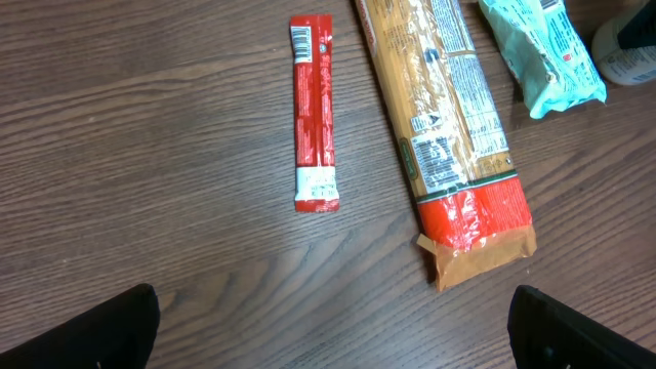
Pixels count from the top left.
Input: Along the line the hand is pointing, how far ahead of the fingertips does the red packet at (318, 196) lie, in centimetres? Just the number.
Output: 15.1
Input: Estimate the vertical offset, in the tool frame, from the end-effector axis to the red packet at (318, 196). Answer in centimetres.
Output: 4.5 down
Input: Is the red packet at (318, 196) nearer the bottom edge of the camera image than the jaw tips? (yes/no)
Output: no
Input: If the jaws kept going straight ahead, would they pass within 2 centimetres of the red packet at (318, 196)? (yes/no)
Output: no
